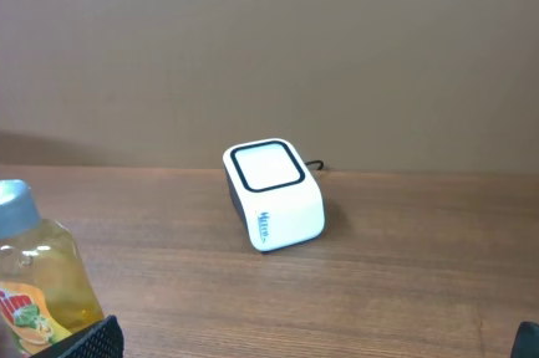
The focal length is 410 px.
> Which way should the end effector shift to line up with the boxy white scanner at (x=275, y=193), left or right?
left
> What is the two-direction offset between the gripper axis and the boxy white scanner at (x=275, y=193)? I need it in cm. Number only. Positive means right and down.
[-4.7, 11.2]
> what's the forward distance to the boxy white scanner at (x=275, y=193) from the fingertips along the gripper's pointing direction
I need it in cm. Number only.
32.9
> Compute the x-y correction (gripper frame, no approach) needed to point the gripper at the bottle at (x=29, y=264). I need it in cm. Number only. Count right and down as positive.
[-17.5, 6.9]
